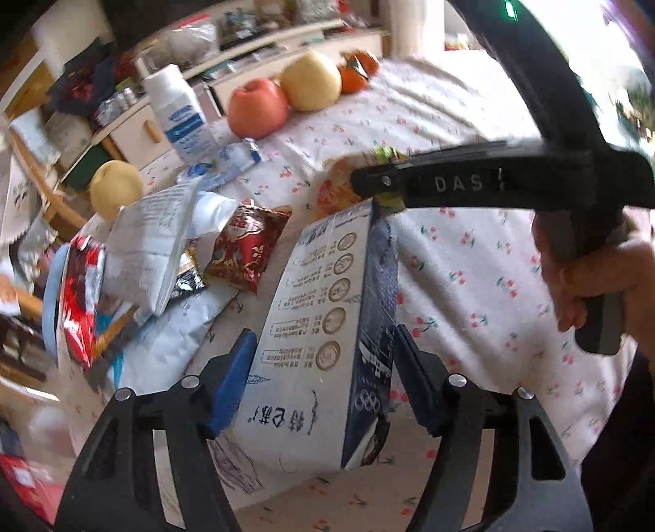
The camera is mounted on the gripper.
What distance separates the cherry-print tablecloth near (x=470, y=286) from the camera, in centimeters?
It's 15.0 cm away.
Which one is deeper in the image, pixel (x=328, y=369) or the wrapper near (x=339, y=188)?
The wrapper near (x=339, y=188) sits farther back.
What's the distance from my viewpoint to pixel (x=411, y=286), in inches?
The camera is 6.2 in from pixel (x=411, y=286).
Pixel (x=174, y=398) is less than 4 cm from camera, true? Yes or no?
no
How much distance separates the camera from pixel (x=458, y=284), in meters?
Pixel (x=458, y=284) sits about 0.152 m away.
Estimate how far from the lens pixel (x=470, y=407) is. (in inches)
Maybe 2.3 in.
